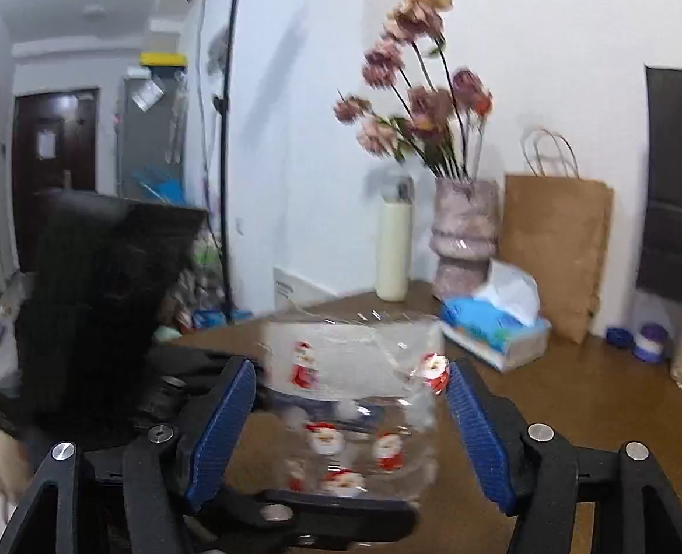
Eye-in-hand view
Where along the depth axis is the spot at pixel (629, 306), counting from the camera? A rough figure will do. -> Maybe 47 centimeters.
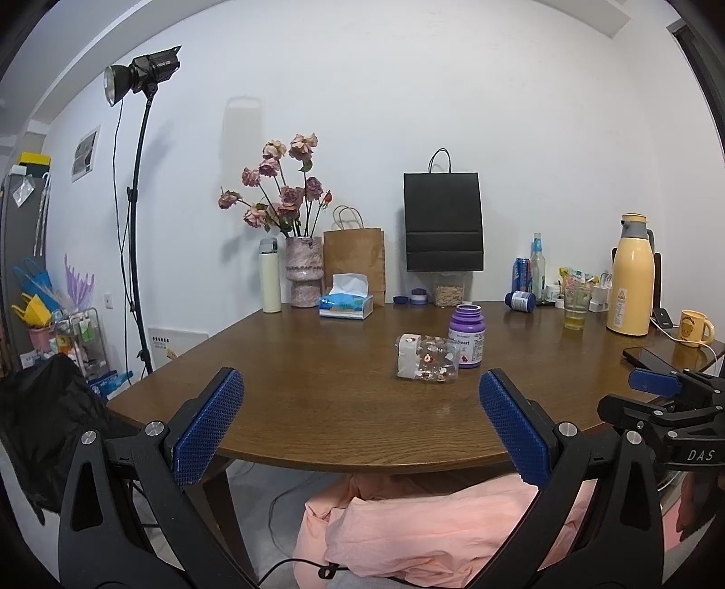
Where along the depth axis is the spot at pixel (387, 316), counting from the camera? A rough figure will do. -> Maybe 81 centimeters.
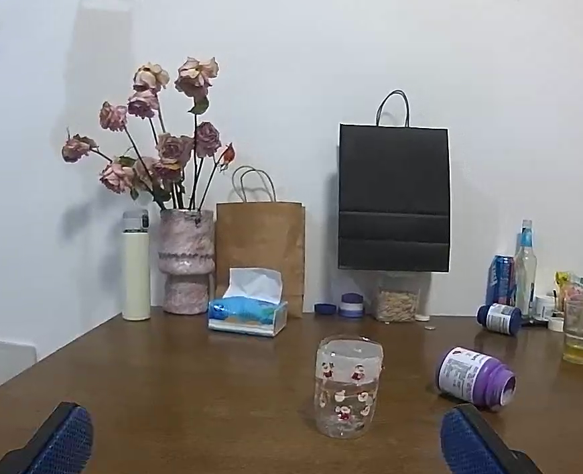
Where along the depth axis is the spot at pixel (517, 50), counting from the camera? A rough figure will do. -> Maybe 99 centimeters.
